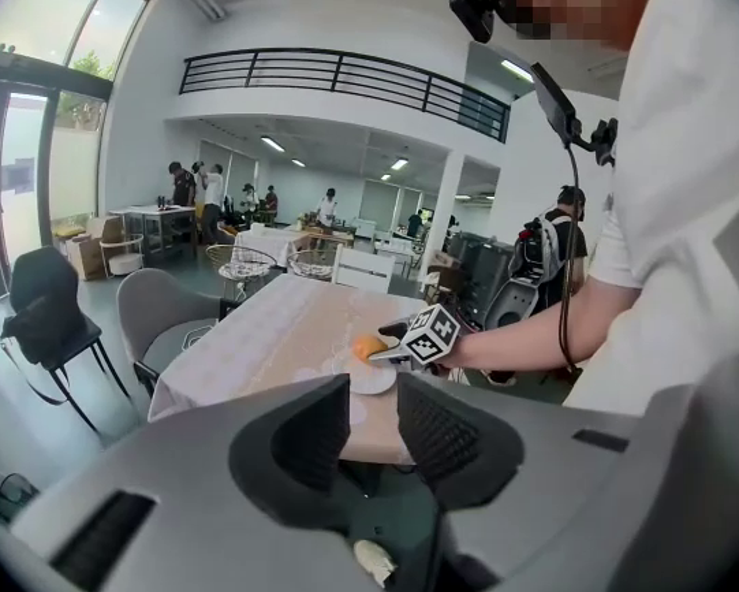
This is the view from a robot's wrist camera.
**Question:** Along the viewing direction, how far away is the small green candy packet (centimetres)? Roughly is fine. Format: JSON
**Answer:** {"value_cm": null}

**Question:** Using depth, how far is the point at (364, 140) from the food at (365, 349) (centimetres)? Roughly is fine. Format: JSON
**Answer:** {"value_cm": 434}

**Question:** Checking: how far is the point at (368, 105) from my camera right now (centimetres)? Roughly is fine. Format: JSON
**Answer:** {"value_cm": 237}

